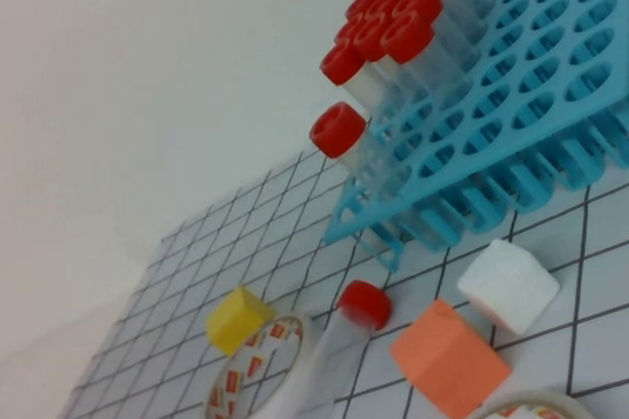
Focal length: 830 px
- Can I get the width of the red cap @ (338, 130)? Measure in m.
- Close to 0.028 m.
